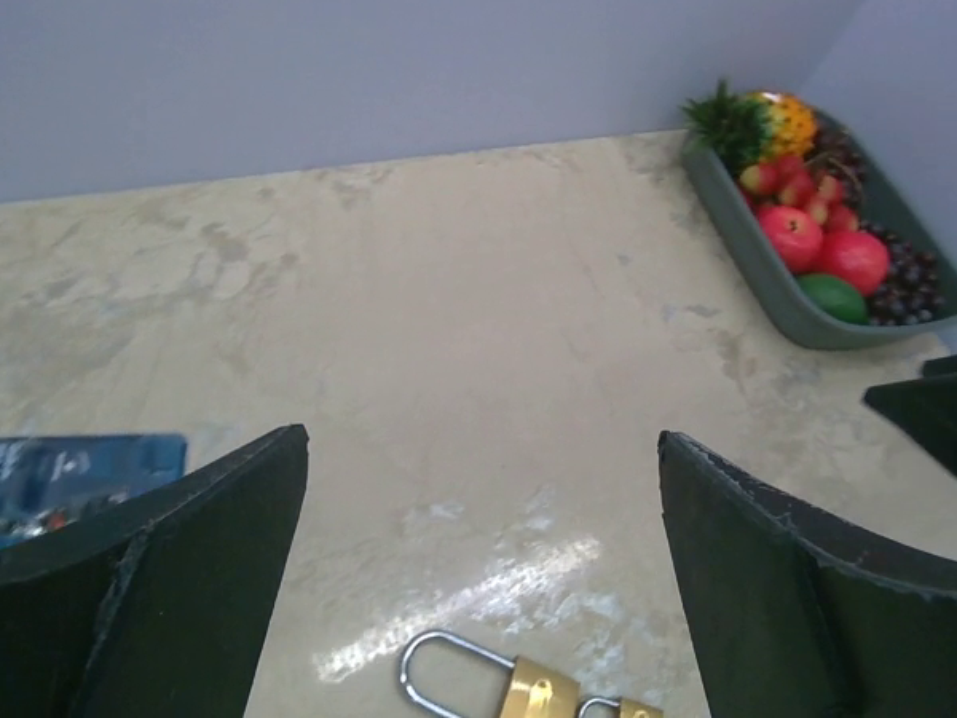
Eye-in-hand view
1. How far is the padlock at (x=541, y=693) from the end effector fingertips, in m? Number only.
0.313
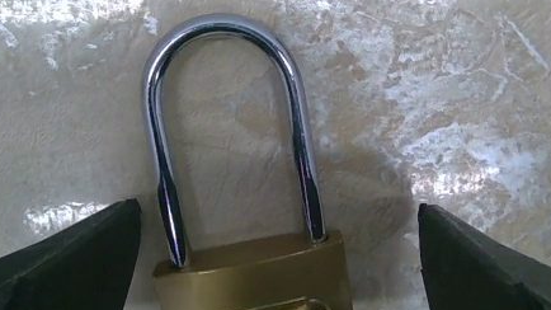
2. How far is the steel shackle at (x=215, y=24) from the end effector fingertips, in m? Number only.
0.059
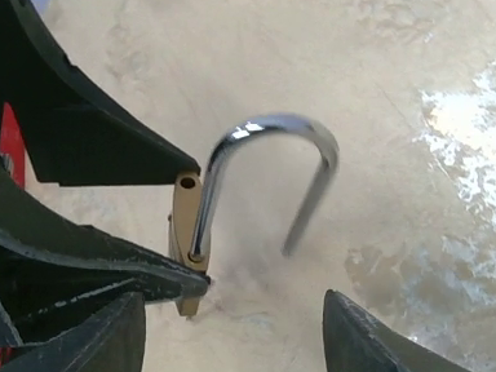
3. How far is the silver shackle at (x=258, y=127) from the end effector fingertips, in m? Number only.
0.056
